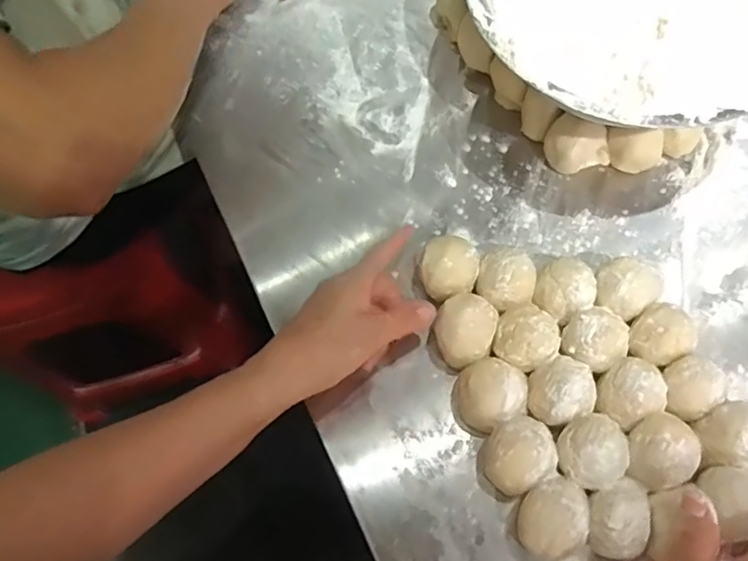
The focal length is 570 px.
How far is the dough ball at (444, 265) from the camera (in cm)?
47.5
